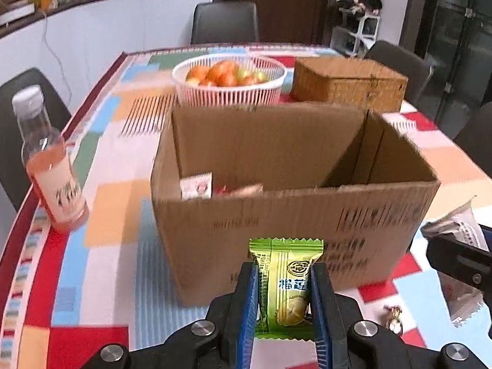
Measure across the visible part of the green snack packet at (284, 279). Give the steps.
True span ≈ 4.2 cm
Edges: (283, 338), (286, 238)
Apparent span = √((286 - 283)² + (338 - 238)²) = 100 px
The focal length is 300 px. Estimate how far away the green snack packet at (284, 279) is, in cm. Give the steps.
Depth = focal length × true span / apparent span = 300 × 4.2 / 100 = 12.6 cm
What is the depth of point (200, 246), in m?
0.22
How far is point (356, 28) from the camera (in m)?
2.00
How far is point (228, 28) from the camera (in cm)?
152.8
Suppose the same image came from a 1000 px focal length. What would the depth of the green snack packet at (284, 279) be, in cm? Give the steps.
Depth = focal length × true span / apparent span = 1000 × 4.2 / 100 = 42.0 cm
